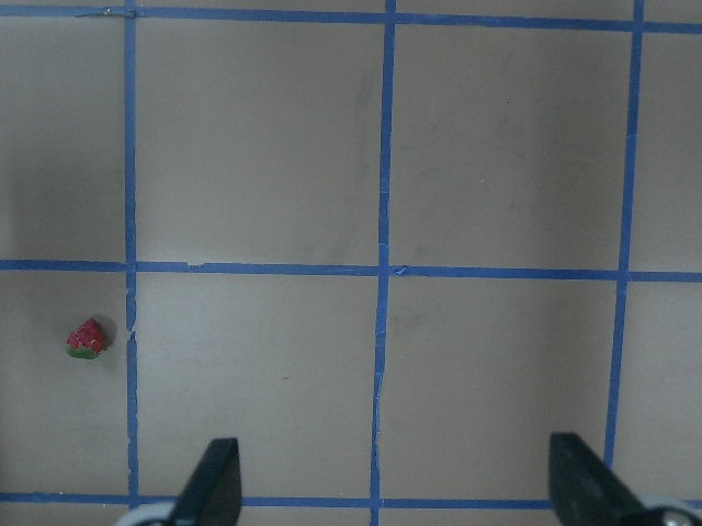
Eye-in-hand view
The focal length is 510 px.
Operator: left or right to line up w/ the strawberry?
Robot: I'd say left.
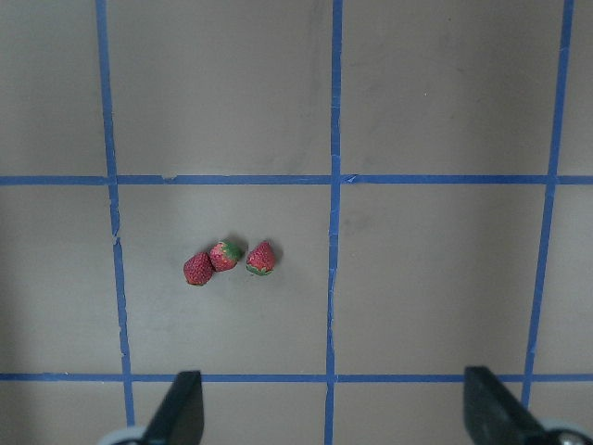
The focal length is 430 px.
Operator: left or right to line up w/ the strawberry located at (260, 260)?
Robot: I'd say left.
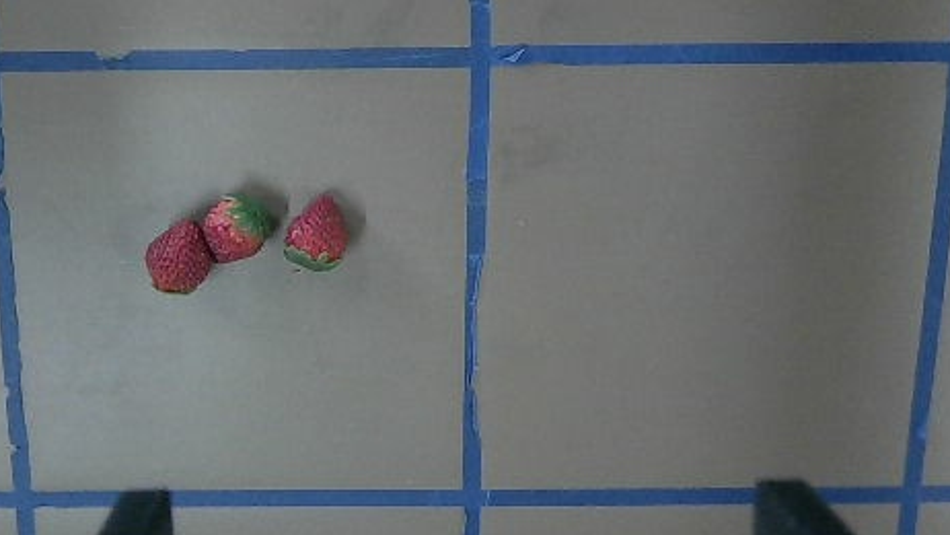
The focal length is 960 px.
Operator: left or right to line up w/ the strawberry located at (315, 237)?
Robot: I'd say left.
